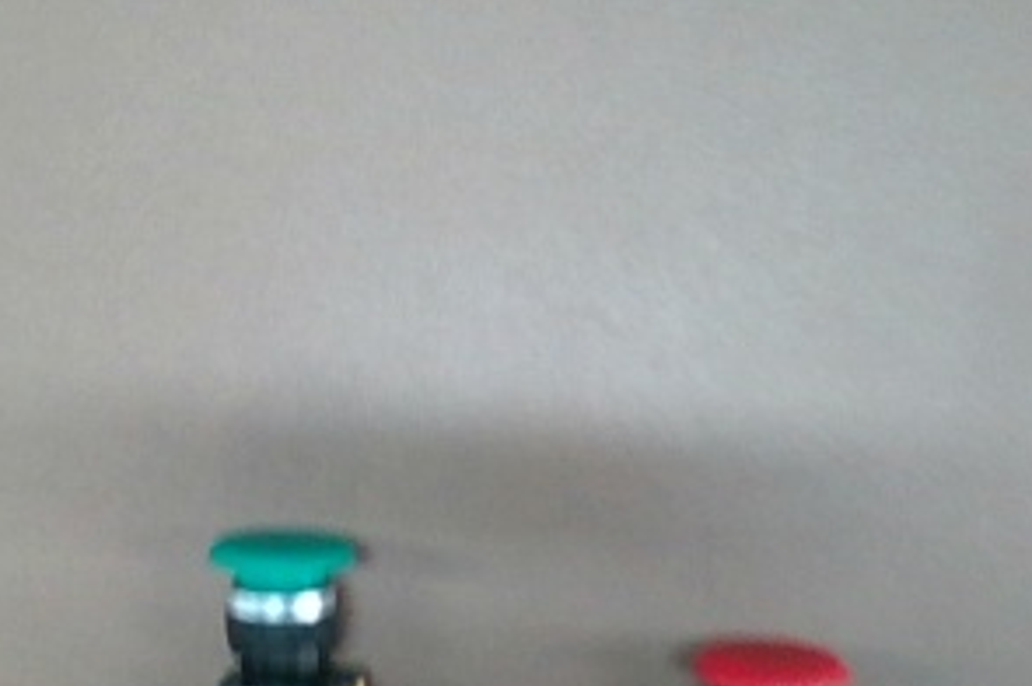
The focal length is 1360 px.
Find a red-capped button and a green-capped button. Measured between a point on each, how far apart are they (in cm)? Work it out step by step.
Red-capped button: at (757, 673), depth ≈ 33.8 cm
Green-capped button: at (285, 561), depth ≈ 34.6 cm
Difference in the image plane ≈ 12.2 cm
Depth difference = 34.6 − 33.8 = 0.8 cm
Total distance = √(difference in the image plane² + depth difference²) = √(12.2² + 0.8²) = 12.2 cm
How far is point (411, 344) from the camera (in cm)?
36.3
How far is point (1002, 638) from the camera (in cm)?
35.5
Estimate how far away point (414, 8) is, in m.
0.35
